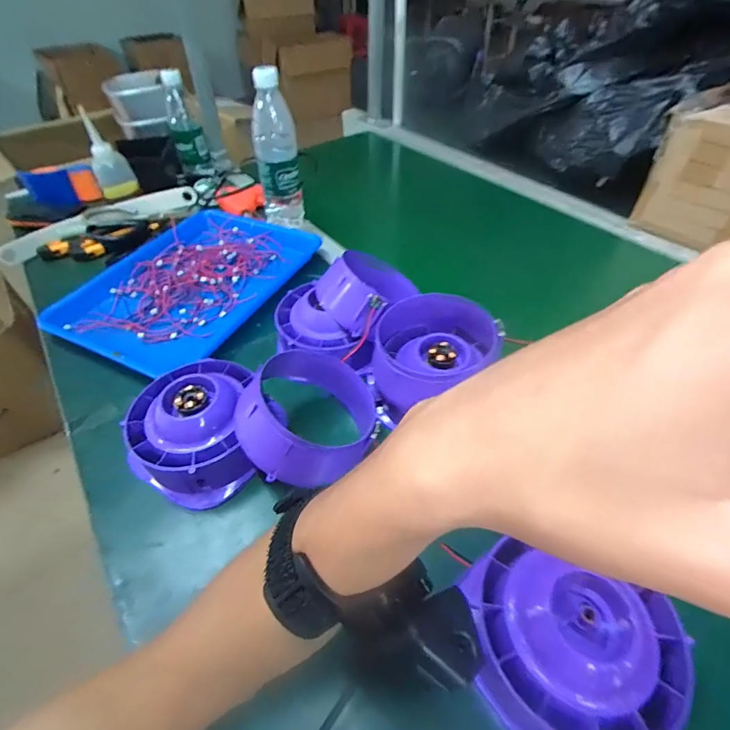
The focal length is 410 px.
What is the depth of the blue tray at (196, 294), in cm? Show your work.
Endpoints: (38, 324), (319, 239)
Physical size ~ 43.1 cm
Apparent size = sqrt((319 - 38)**2 + (324 - 239)**2) = 294 px
Depth = focal length * physical size / apparent size = 410 * 43.1 / 294 = 60.1 cm
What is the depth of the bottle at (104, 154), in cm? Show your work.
Endpoints: (80, 105), (122, 199)
Physical size ~ 18.0 cm
Apparent size = sqrt((122 - 80)**2 + (199 - 105)**2) = 103 px
Depth = focal length * physical size / apparent size = 410 * 18.0 / 103 = 71.7 cm
